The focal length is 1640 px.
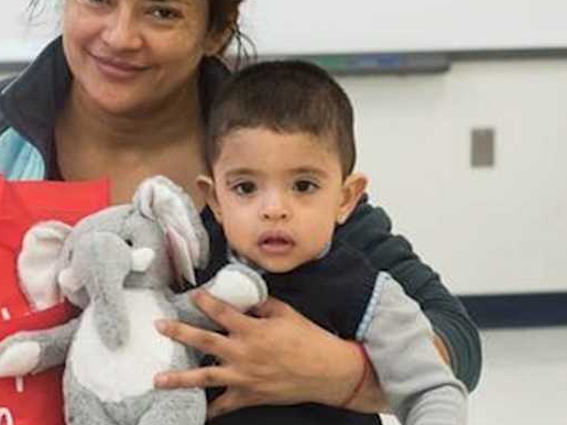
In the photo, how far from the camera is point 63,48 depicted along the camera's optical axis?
1.57 m

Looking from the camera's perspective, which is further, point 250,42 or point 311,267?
point 250,42

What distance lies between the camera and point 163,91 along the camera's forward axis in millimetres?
1543

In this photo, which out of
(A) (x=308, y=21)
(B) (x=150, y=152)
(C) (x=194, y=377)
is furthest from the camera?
(A) (x=308, y=21)

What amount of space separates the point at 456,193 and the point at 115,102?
132 inches

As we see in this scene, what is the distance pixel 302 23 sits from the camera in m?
4.59

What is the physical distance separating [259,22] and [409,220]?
746mm

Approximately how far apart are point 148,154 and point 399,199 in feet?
10.5

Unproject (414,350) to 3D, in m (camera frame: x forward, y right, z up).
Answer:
(1.36, 0.11, -0.11)

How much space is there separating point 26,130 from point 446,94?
10.7 ft

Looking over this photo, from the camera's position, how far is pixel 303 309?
4.53ft

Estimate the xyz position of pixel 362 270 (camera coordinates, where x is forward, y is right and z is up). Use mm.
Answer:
(1373, 66, -48)

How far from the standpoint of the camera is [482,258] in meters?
4.84

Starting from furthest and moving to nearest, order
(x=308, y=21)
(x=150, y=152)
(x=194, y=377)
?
(x=308, y=21), (x=150, y=152), (x=194, y=377)

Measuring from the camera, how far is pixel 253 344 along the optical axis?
51.8 inches

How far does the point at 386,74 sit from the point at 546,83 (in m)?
0.47

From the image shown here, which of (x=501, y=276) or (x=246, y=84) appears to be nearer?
(x=246, y=84)

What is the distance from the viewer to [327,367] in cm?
132

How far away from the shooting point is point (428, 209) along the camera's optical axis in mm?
4782

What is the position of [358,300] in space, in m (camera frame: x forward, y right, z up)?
(1.37, 0.06, -0.07)

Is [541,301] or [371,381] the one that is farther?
[541,301]

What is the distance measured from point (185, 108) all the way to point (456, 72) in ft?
10.4

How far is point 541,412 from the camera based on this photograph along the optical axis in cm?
407
